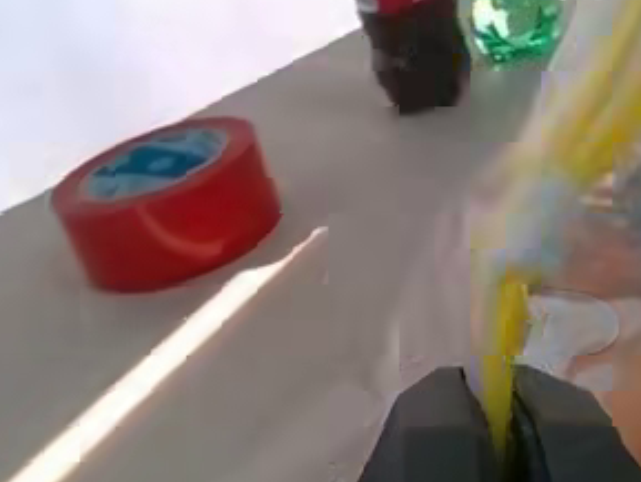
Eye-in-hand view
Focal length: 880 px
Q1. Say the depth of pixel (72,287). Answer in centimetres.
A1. About 50.9 cm

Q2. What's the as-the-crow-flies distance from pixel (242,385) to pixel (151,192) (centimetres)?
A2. About 13.8 cm

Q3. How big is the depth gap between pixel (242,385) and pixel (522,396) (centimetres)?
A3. About 28.3 cm

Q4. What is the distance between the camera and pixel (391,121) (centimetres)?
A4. About 59.2 cm

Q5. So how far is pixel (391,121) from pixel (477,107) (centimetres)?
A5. About 5.9 cm

